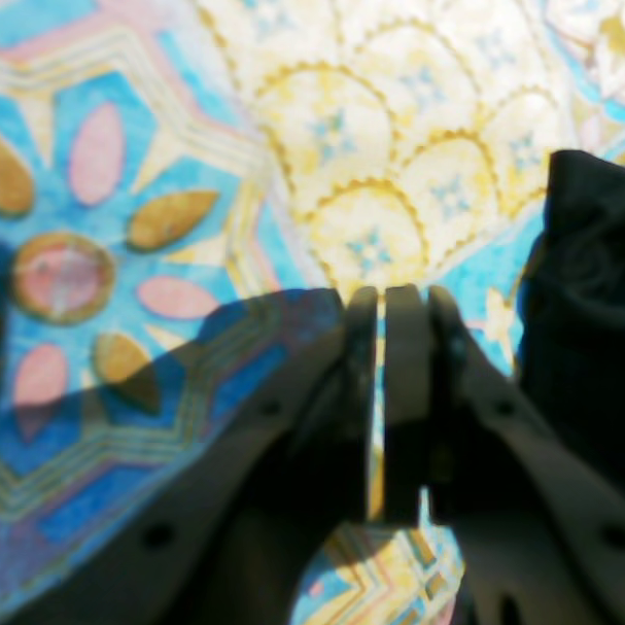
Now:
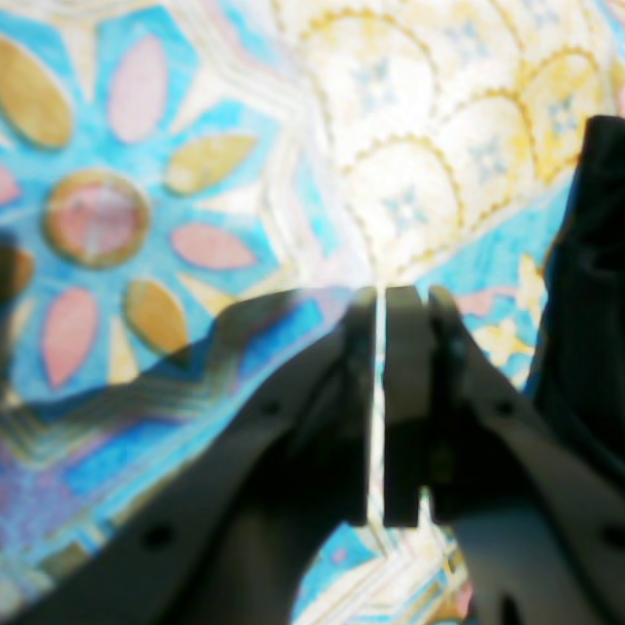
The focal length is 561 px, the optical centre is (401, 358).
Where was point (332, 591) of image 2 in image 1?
[310, 623]
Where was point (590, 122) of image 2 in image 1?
[554, 156]
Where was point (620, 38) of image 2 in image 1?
[577, 75]
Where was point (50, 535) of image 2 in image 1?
[27, 584]
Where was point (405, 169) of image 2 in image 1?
[367, 212]
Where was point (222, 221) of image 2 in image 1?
[187, 273]
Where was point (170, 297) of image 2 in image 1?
[138, 348]
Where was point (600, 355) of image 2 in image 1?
[571, 381]
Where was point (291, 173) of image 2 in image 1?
[253, 223]
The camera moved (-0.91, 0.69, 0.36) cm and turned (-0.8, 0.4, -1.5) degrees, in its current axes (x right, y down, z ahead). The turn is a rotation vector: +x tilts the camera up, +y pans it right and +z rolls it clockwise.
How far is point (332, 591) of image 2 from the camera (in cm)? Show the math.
Same point in image 1: (310, 623)
Lens distortion: small
Corrected for the turn = (310, 623) rotated by (0.8, -0.4, 1.5) degrees = (300, 611)
Shift in x = 300 - 332 = -32 px
Pixels from centre = 300 - 401 = -101 px
Depth = (focal length × move right - pixels from centre × move ahead) / shift = (561 × (-0.91) - (-101) × 0.36) / (-32) = (-510.51 - (-36.36)) / (-32) = -474.15 / (-32) = 14.8 cm
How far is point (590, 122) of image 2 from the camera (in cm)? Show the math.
Same point in image 1: (554, 156)
Lens distortion: small
Corrected for the turn = (554, 156) rotated by (0.8, -0.4, 1.5) degrees = (556, 152)
Shift in x = 556 - 590 = -34 px
Pixels from centre = 556 - 401 = 155 px
Depth = (focal length × move right - pixels from centre × move ahead) / shift = (561 × (-0.91) - 155 × 0.36) / (-34) = (-510.51 - 55.8) / (-34) = -566.31 / (-34) = 16.7 cm
